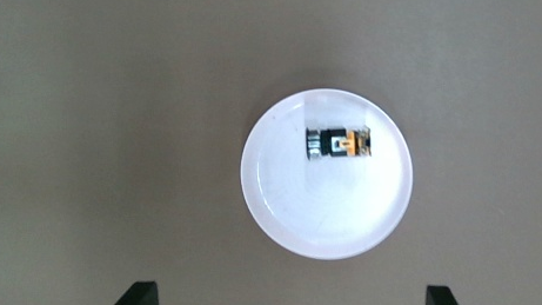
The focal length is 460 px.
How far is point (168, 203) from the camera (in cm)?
52.7
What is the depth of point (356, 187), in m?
0.50
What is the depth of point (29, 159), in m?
0.54
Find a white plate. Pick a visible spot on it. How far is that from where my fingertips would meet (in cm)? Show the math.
Where the fingertips would meet: pixel (296, 296), depth ~ 16.4 cm
White plate: pixel (327, 207), depth ~ 50.7 cm
Forward = object depth - fingertip depth = 50.7 - 16.4 = 34.3 cm
Right of the fingertips ~ 1.2 cm
Down from the fingertips ~ 2.6 cm
Distance = sqrt(forward**2 + right**2 + down**2) = sqrt(34.3**2 + 1.2**2 + 2.6**2) = 34.4 cm
